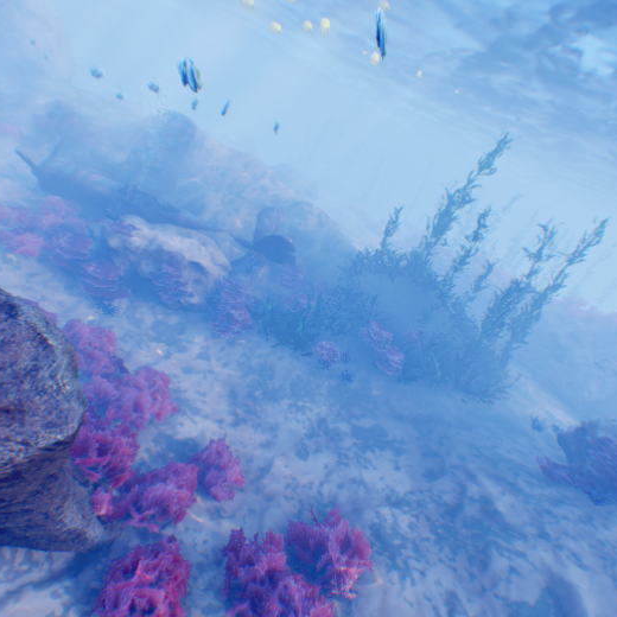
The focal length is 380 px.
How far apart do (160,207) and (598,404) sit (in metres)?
22.1

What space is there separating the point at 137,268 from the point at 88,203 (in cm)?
474

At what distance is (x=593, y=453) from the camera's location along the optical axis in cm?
905

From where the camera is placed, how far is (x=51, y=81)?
2560 cm

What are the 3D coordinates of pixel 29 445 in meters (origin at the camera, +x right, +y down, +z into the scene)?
(-3.15, 1.55, 4.51)

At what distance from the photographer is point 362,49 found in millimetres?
28874

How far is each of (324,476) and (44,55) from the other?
105 feet

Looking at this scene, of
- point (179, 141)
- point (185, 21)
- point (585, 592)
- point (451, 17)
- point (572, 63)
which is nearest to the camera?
point (585, 592)

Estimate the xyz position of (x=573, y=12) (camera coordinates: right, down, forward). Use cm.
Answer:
(862, -960, 1172)

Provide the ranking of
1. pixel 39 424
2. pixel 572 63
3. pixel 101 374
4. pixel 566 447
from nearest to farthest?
1. pixel 39 424
2. pixel 101 374
3. pixel 566 447
4. pixel 572 63

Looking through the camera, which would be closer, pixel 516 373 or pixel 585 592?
pixel 585 592

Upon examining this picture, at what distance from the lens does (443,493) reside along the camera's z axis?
354 inches

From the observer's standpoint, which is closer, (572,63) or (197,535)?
(197,535)

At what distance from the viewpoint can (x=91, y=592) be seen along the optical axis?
5.18 metres

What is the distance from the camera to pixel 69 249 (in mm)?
12777

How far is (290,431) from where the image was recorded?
1086 cm

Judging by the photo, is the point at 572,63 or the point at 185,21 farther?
the point at 185,21

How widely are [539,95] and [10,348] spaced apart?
25.5m

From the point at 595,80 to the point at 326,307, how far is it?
14.9 meters

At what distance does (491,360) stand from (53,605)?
15415mm

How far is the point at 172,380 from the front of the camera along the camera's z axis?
11332mm

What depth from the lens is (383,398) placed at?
41.7ft

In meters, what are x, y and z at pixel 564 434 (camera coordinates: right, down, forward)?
(7.98, 3.94, 11.42)
